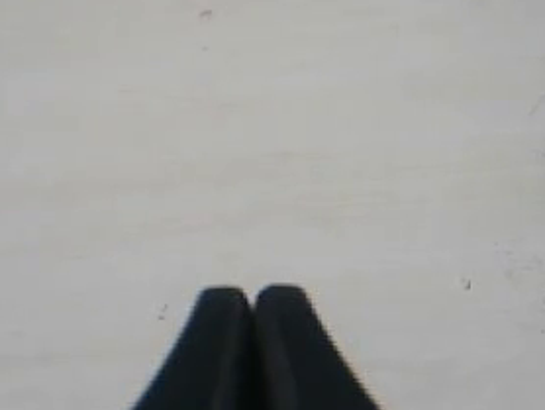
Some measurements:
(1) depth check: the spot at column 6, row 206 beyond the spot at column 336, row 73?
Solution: no
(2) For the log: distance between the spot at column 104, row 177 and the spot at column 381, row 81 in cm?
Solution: 14.5
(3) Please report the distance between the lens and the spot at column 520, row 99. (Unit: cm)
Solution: 45.6
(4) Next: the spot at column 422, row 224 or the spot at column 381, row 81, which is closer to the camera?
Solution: spot at column 422, row 224
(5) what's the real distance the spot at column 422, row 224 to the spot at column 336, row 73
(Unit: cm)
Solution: 11.8
